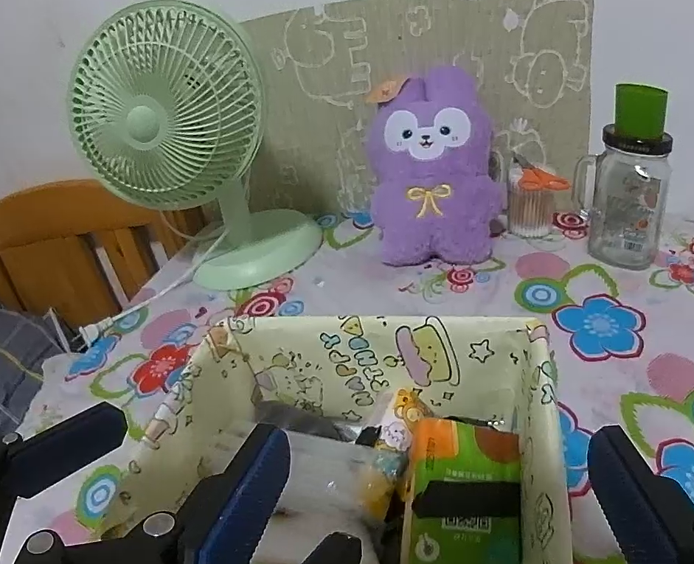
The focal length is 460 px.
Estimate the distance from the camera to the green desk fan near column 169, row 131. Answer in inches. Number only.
14.6

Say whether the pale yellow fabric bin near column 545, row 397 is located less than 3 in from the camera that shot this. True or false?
false

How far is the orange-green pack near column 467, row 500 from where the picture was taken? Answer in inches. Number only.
7.0

